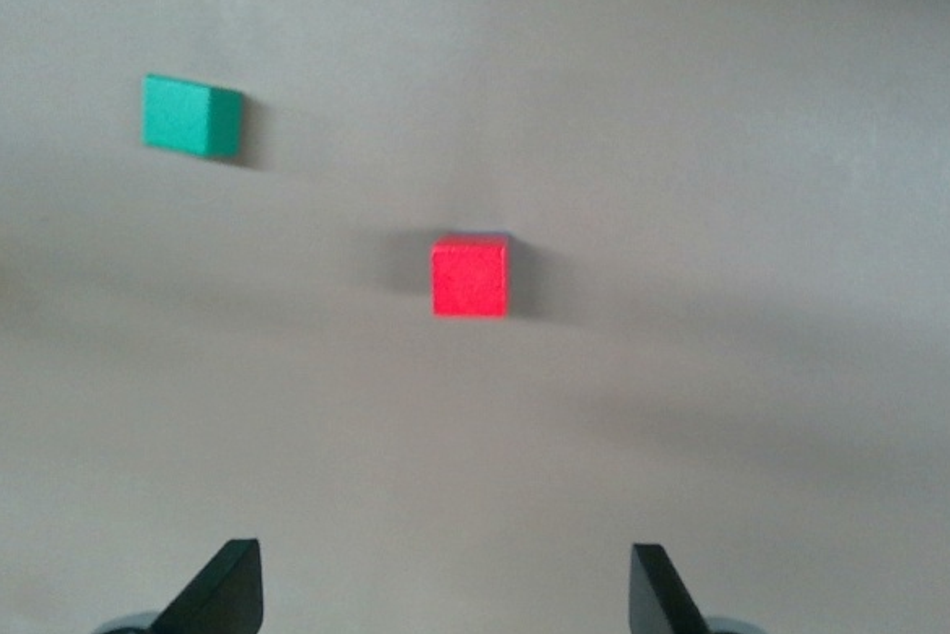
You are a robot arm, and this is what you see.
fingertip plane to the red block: 0.266 metres
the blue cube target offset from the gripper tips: left 0.201 metres; up 0.177 metres; forward 0.304 metres
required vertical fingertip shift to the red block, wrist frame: up 0.075 metres
